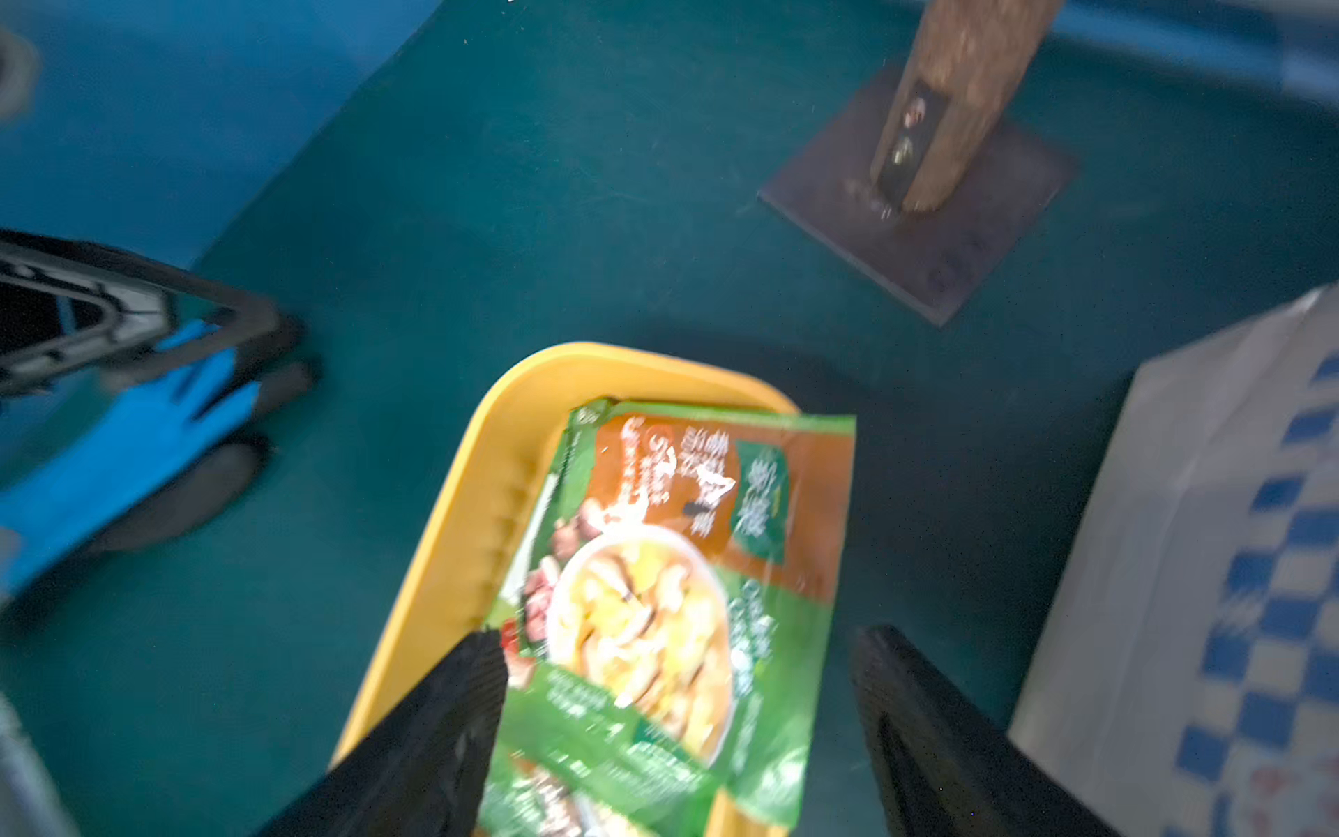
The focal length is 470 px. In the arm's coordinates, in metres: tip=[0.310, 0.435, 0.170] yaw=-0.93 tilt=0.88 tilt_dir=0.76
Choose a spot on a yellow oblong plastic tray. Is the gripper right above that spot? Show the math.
Yellow oblong plastic tray: pixel (495, 478)
Spot straight below the gripper: (708, 638)
Gap right in the image ≈ -0.109 m
Gap up in the image ≈ 0.069 m
Image right, in the arm's axes = (cos(yaw), sin(yaw)) = (cos(-0.93), sin(-0.93)) = (0.598, -0.802)
Image up, in the arm's axes = (-sin(yaw), cos(yaw)) = (0.802, 0.598)
Move = gap right × image right + gap up × image up = -0.109 × (0.598, -0.802) + 0.069 × (0.802, 0.598) = (-0.010, 0.129) m
Target = tip + move = (0.310, 0.435) + (-0.010, 0.129) = (0.300, 0.564) m
Distance to move = √((-0.010)² + 0.129²) = 0.129 m
Lined up (within 0.02 m)? 0.129 ≥ 0.02, so no
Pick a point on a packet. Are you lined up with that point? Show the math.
Packet: pixel (662, 614)
Spot straight below the gripper: (708, 638)
Gap right in the image ≈ -0.020 m
Gap up in the image ≈ 0.009 m
Image right, in the arm's axes = (cos(yaw), sin(yaw)) = (cos(-0.93), sin(-0.93)) = (0.598, -0.802)
Image up, in the arm's axes = (-sin(yaw), cos(yaw)) = (0.802, 0.598)
Move = gap right × image right + gap up × image up = -0.020 × (0.598, -0.802) + 0.009 × (0.802, 0.598) = (-0.005, 0.021) m
Target = tip + move = (0.310, 0.435) + (-0.005, 0.021) = (0.305, 0.456) m
Distance to move = √((-0.005)² + 0.021²) = 0.022 m
Lined up (within 0.02 m)? 0.022 ≥ 0.02, so no
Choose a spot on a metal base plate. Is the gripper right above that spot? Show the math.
Metal base plate: pixel (927, 254)
Spot straight below the gripper: (708, 638)
Gap right in the image ≈ 0.137 m
Gap up in the image ≈ 0.199 m
Image right, in the arm's axes = (cos(yaw), sin(yaw)) = (cos(-0.93), sin(-0.93)) = (0.598, -0.802)
Image up, in the arm's axes = (-sin(yaw), cos(yaw)) = (0.802, 0.598)
Move = gap right × image right + gap up × image up = 0.137 × (0.598, -0.802) + 0.199 × (0.802, 0.598) = (0.242, 0.009) m
Target = tip + move = (0.310, 0.435) + (0.242, 0.009) = (0.552, 0.444) m
Distance to move = √(0.242² + 0.009²) = 0.242 m
Lined up (within 0.02 m)? 0.242 ≥ 0.02, so no
